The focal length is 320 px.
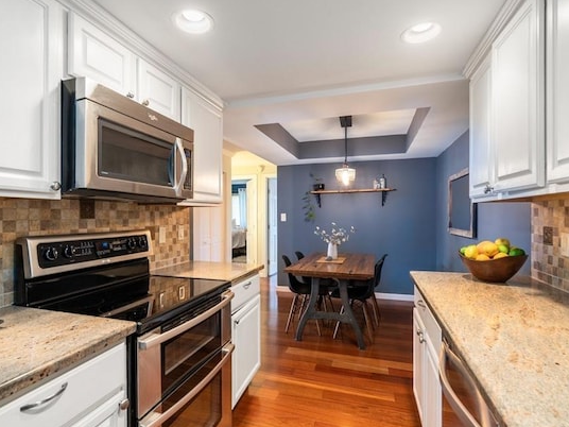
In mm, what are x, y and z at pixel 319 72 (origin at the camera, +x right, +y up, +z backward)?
(215, 901, -2050)

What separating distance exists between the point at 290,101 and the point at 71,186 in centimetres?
165

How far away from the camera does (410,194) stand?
15.7 feet

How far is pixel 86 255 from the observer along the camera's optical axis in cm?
149

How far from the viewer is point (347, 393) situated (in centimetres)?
226

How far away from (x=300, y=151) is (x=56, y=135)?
3.86 meters

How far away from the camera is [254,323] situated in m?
2.23

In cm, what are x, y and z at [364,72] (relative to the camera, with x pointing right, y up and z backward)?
(50, 90, -206)

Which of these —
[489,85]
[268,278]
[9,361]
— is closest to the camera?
[9,361]

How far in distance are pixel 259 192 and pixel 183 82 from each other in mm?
4244

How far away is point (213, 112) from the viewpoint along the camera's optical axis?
2384mm

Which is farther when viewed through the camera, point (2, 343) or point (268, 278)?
point (268, 278)

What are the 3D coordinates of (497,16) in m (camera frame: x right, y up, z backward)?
(0.96, 0.90, -1.51)

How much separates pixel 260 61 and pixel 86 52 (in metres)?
0.93

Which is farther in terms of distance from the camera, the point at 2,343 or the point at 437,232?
the point at 437,232

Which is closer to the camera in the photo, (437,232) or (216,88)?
(216,88)

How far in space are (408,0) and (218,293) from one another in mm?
1629

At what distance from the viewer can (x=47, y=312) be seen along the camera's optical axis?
1.16m

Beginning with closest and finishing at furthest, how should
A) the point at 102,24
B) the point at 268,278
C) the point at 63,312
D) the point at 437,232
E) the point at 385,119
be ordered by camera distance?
the point at 63,312
the point at 102,24
the point at 385,119
the point at 437,232
the point at 268,278

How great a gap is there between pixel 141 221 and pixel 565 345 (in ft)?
6.83

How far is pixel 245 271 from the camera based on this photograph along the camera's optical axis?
2.09 m

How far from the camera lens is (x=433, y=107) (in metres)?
2.58

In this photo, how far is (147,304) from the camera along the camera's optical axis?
1340mm
